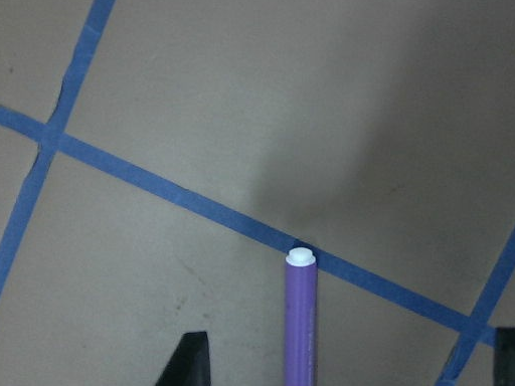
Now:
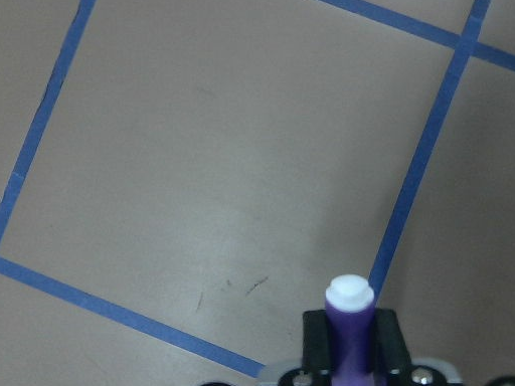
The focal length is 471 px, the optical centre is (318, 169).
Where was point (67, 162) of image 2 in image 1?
[154, 16]
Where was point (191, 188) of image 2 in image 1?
[318, 62]
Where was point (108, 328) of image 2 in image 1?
[202, 231]
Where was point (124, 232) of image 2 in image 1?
[227, 115]
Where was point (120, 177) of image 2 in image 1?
[224, 41]
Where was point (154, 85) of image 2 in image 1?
out of view
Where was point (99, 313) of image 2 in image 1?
[192, 213]
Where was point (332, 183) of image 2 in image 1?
[503, 67]
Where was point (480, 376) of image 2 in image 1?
out of view
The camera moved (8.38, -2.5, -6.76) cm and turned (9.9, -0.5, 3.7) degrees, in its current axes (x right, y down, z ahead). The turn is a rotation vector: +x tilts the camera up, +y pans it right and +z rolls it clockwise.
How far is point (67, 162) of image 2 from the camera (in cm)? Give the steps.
Match in image 1: (154, 16)
Lens distortion: small
Without the rotation = (154, 16) rotated by (-9.9, 0.5, -3.7) degrees = (158, 112)
Disparity in x = 158 - 67 = 91 px
Pixels from centre = 158 - 318 = -160 px
Depth = (focal length * move right - pixels from centre * move ahead) / disparity = (471 * 8.38 - (-160) * (-6.76)) / 91 = (3946.98 - 1081.6) / 91 = 2865.38 / 91 = 31.5 cm
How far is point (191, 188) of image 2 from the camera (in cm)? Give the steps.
Match in image 1: (318, 62)
Lens distortion: small
Without the rotation = (318, 62) rotated by (-9.9, 0.5, -3.7) degrees = (318, 145)
Disparity in x = 318 - 191 = 127 px
Pixels from centre = 318 - 318 = 0 px
Depth = (focal length * move right - pixels from centre * move ahead) / disparity = (471 * 8.38 - 0 * (-6.76)) / 127 = (3946.98 - 0) / 127 = 3946.98 / 127 = 31.1 cm
